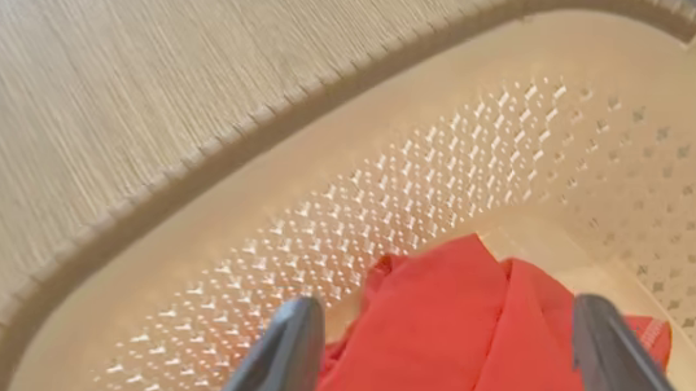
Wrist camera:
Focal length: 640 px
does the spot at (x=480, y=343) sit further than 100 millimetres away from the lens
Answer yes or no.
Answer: yes
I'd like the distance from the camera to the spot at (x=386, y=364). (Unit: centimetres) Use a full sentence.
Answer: From where the picture was taken, the spot at (x=386, y=364) is about 25.2 centimetres away.
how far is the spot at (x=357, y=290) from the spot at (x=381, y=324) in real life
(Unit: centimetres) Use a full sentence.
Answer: In the real scene, the spot at (x=381, y=324) and the spot at (x=357, y=290) are separated by 5.6 centimetres, point to point.
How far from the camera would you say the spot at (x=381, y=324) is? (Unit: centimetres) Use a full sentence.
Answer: The spot at (x=381, y=324) appears at a camera distance of 26.0 centimetres.
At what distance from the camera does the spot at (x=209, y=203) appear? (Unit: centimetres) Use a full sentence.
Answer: The spot at (x=209, y=203) is at a depth of 21.7 centimetres.
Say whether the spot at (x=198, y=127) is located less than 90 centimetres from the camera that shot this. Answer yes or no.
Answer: yes
